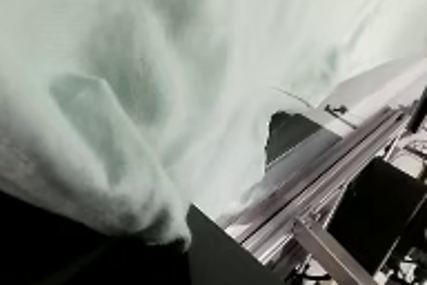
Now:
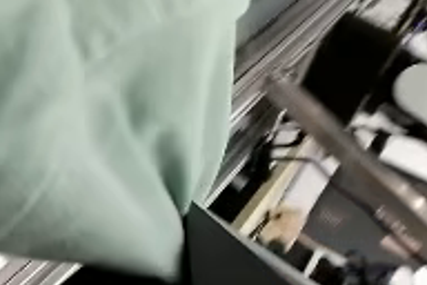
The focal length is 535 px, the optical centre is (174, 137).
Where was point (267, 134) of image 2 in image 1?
[299, 267]
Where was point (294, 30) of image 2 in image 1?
[323, 174]
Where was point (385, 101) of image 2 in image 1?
[414, 246]
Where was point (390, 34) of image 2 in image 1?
[418, 180]
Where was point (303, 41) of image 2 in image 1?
[332, 185]
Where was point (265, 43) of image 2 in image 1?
[295, 187]
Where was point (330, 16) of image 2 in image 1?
[358, 162]
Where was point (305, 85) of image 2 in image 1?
[334, 224]
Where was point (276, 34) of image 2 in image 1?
[306, 178]
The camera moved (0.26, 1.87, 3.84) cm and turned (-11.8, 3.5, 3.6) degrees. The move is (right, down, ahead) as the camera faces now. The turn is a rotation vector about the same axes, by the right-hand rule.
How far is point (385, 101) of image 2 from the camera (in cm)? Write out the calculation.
Match in image 1: (414, 246)
Lens distortion: small
Without the rotation = (414, 246) rotated by (11.8, -3.5, -3.6) degrees = (375, 120)
Shift in y = 120 - 101 = 19 px
Pixels from centre = 120 - 137 = -17 px
Depth = (focal length * move down - pixels from centre * move ahead) / shift = (535 * 1.87 - (-17) * 3.84) / 19 = (1000.45 - (-65.28)) / 19 = 1065.73 / 19 = 56.1 cm
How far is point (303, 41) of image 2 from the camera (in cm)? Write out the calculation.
Match in image 1: (332, 185)
Lens distortion: small
Without the rotation = (332, 185) rotated by (11.8, -3.5, -3.6) degrees = (297, 66)
Shift in y = 66 - 41 = 25 px
Pixels from centre = 66 - 137 = -71 px
Depth = (focal length * move down - pixels from centre * move ahead) / shift = (535 * 1.87 - (-71) * 3.84) / 25 = (1000.45 - (-272.64)) / 25 = 1273.09 / 25 = 50.9 cm
